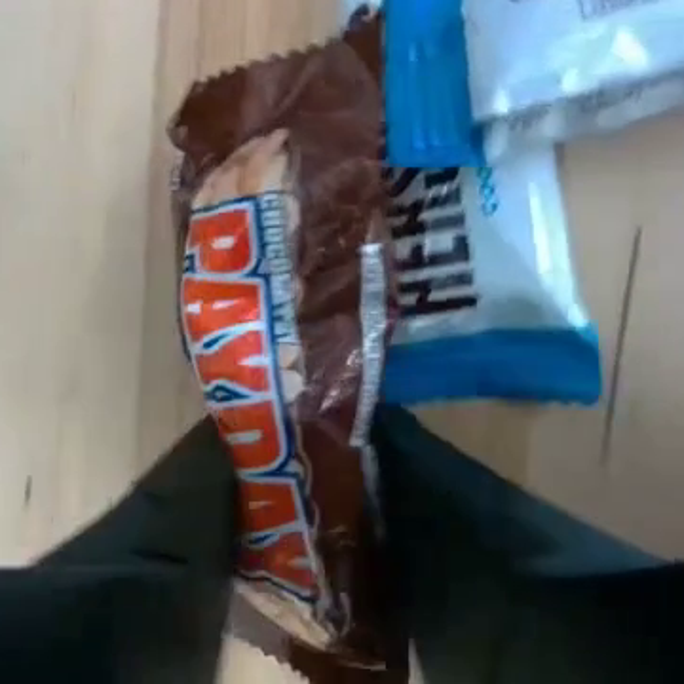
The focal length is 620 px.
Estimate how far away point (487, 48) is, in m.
0.08
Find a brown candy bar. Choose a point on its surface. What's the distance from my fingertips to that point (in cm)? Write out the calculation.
Where the fingertips would meet: at (321, 442), depth ≈ 10.9 cm
Brown candy bar: at (287, 303), depth ≈ 7.6 cm
Ahead = object depth - fingertip depth = 7.6 - 10.9 = -3.3 cm
Right of the fingertips ≈ -0.7 cm
Down from the fingertips ≈ -2.3 cm
Straight-line distance = √(ahead² + right² + down²) = √((-3.3)² + (-0.7)² + (-2.3)²) = 4.1 cm
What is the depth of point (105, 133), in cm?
12.1
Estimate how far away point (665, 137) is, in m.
0.09
